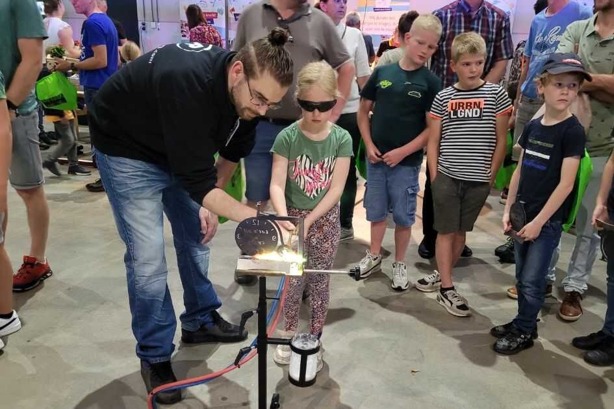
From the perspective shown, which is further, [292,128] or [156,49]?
[292,128]

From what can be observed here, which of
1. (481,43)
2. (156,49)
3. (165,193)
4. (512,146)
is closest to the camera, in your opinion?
(156,49)

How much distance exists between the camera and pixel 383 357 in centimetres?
215

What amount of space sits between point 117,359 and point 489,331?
5.67 ft

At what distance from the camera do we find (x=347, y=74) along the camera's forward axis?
253 cm

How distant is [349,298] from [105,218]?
81.8 inches

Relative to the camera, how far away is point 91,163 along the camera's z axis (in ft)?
16.4

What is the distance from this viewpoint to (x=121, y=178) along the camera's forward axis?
1.71 meters

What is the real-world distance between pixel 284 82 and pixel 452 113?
1258 millimetres

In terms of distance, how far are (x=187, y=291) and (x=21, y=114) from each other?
4.35 feet

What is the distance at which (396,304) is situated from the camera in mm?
2627

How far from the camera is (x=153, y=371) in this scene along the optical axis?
1.88 m

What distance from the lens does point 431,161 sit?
2537 mm

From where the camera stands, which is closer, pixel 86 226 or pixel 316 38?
pixel 316 38

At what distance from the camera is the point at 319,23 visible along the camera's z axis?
2344mm

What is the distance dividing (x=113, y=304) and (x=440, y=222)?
173 cm

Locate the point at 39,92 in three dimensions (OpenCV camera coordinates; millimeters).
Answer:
(-2330, -976, 4262)

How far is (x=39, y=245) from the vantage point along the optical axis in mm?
2691

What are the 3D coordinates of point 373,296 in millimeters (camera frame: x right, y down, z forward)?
(369, 507, 2699)

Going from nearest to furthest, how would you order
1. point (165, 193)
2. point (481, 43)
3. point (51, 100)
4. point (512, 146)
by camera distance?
point (165, 193), point (481, 43), point (512, 146), point (51, 100)

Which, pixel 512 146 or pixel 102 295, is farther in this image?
pixel 512 146

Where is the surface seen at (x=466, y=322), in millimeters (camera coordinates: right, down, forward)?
(810, 598, 2482)

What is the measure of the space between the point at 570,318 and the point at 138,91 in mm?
2300
